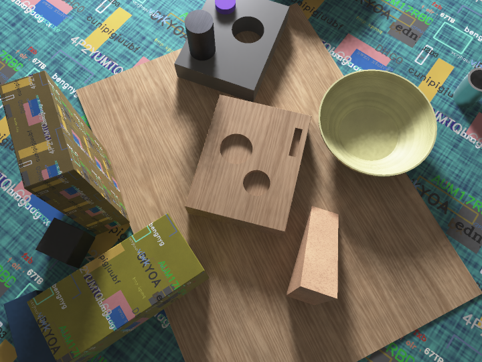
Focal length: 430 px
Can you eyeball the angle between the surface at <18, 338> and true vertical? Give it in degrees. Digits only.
90
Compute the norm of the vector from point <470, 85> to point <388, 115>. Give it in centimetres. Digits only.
12.6
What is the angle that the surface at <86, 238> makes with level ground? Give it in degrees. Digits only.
90
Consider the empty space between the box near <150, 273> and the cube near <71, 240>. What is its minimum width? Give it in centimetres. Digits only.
2.8
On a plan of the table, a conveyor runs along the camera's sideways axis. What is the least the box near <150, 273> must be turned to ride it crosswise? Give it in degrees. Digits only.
55
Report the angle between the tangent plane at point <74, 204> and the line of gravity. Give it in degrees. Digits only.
0
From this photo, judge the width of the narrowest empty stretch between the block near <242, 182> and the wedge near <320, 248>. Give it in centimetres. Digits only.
2.9
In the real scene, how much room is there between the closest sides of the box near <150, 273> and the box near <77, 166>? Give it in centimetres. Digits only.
4.6
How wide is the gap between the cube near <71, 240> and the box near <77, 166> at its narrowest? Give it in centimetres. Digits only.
0.4
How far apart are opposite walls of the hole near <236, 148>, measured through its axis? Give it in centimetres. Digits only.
4.9
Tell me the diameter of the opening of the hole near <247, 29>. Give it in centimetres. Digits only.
5.3
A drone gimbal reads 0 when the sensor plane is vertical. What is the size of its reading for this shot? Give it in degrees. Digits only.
71
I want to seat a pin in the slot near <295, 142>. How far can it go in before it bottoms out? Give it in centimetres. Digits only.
0.9
